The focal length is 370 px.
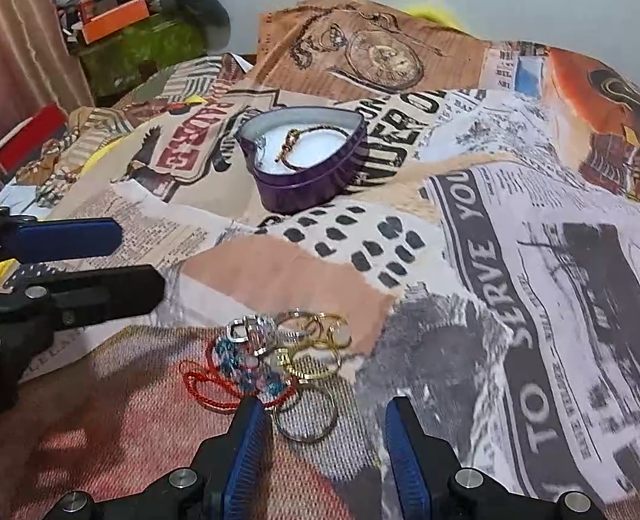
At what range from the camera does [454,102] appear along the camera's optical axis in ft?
1.16

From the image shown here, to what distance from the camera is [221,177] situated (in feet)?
1.01

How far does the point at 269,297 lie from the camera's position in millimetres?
157

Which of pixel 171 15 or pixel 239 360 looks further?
pixel 171 15

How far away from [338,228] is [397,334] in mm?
66

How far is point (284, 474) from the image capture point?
0.10m

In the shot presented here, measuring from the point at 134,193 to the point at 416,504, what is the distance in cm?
31.4

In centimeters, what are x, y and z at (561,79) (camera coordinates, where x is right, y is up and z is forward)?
(41.4, 33.6, 49.6)

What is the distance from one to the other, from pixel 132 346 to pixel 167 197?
19.2cm

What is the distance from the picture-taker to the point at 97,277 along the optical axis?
103mm

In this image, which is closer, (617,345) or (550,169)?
(617,345)

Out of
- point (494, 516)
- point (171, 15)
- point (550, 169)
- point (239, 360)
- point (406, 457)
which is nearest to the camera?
point (494, 516)

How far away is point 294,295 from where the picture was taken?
0.517ft

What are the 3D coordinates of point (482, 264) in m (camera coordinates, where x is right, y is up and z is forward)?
(0.079, 0.000, 0.171)

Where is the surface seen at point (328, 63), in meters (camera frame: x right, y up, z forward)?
(0.012, 0.301, 0.511)

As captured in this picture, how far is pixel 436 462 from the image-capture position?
0.247ft

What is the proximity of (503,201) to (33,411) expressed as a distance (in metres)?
0.26

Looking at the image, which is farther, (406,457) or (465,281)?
(465,281)

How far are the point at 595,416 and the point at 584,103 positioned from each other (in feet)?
1.83

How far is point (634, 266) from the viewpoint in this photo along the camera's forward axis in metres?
0.18

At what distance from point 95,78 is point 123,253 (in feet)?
5.57

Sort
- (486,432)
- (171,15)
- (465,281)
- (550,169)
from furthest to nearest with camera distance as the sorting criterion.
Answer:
(171,15), (550,169), (465,281), (486,432)

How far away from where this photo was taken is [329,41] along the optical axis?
1.714 feet
